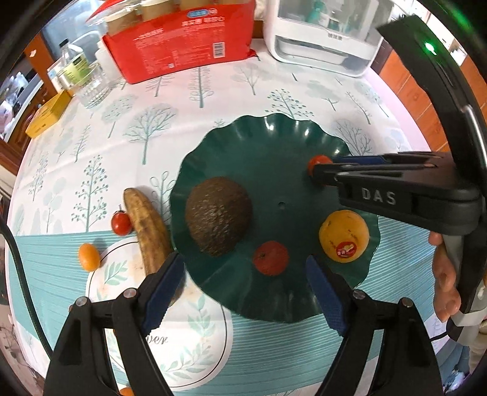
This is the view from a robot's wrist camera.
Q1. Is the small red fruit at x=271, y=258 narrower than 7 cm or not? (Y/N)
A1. Y

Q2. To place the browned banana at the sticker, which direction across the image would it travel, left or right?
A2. right

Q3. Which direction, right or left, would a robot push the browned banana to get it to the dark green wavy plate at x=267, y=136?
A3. right

